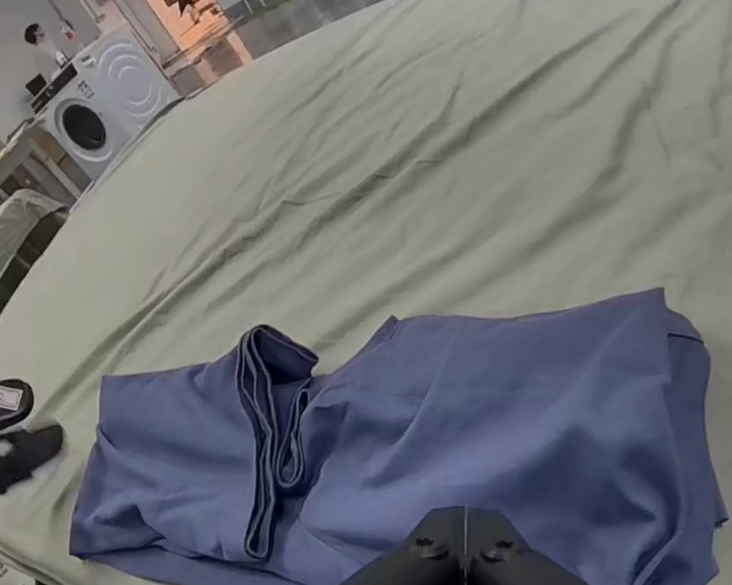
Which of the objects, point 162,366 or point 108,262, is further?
point 108,262

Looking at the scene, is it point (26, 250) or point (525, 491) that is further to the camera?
point (26, 250)

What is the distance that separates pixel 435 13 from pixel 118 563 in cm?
85.3

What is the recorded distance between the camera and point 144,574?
28.0 cm

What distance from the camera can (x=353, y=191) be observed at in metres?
0.446

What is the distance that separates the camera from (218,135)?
827mm

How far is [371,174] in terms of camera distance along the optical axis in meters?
0.454

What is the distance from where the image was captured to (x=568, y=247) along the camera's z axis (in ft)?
0.939

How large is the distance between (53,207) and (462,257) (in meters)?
2.034

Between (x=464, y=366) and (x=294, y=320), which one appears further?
(x=294, y=320)

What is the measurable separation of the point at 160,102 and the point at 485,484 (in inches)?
132.21

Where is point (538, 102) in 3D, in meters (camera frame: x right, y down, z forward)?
(0.151, -0.176, 0.411)

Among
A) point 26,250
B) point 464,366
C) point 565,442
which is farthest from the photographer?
point 26,250

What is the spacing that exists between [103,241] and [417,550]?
0.862 m

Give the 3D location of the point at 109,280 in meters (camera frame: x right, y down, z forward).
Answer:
(-0.360, -0.019, 0.644)

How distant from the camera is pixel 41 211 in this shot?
5.759 ft

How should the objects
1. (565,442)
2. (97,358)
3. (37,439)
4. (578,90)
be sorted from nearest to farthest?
(565,442), (37,439), (578,90), (97,358)

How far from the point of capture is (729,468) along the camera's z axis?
161 mm

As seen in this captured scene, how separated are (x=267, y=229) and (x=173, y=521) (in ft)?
0.957

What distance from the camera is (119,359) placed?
478mm

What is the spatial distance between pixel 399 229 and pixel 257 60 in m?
0.988

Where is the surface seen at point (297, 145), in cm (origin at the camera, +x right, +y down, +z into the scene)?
(-8.8, -18.0, 59.7)

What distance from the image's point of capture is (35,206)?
5.707ft
